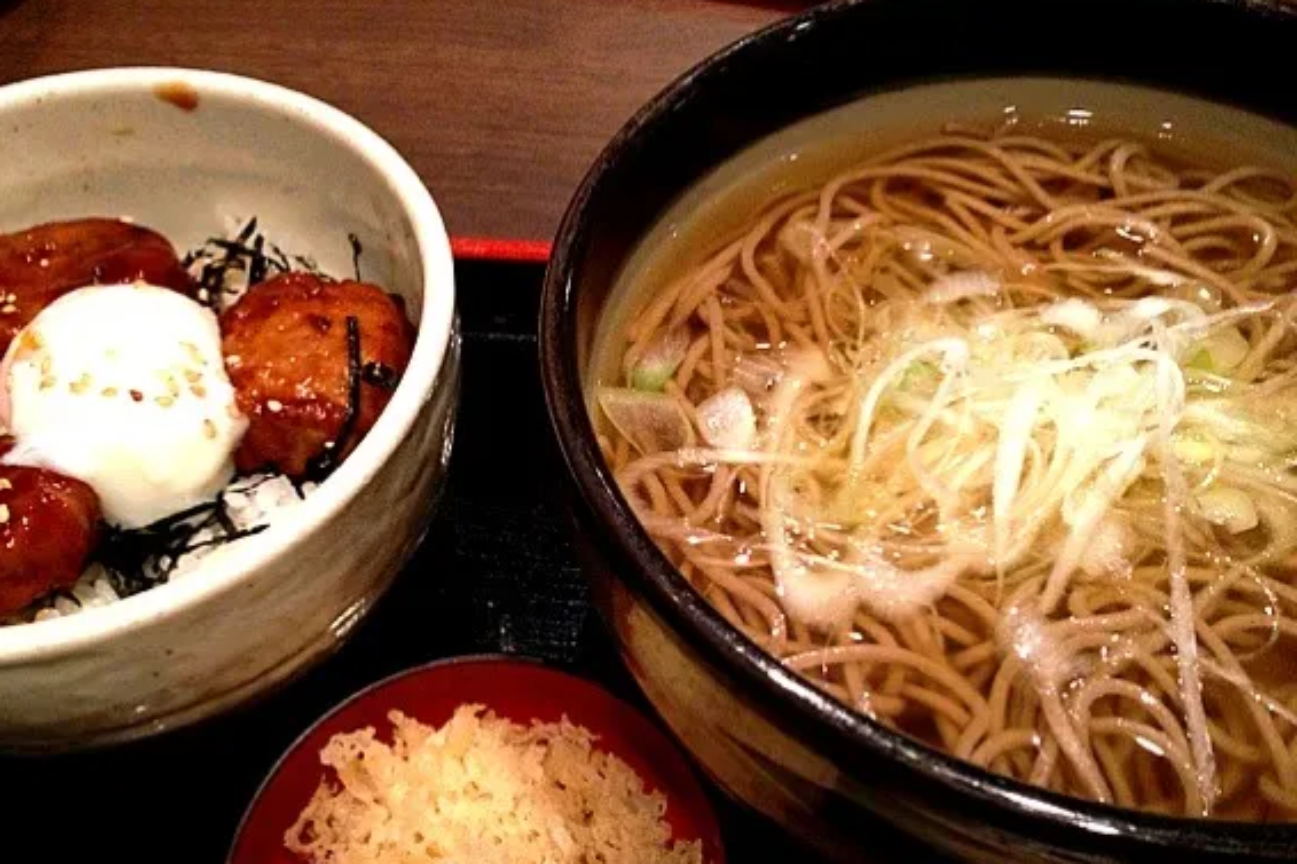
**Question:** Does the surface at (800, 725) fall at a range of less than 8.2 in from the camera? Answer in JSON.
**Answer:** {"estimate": false}

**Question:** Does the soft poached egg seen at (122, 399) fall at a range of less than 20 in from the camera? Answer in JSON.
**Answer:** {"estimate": true}

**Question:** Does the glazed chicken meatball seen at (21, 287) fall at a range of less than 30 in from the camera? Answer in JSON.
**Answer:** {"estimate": true}

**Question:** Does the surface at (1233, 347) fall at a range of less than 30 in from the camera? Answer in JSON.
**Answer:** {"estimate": true}

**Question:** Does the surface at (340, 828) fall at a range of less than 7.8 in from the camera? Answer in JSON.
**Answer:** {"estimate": false}

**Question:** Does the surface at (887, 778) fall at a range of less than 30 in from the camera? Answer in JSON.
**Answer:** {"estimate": true}

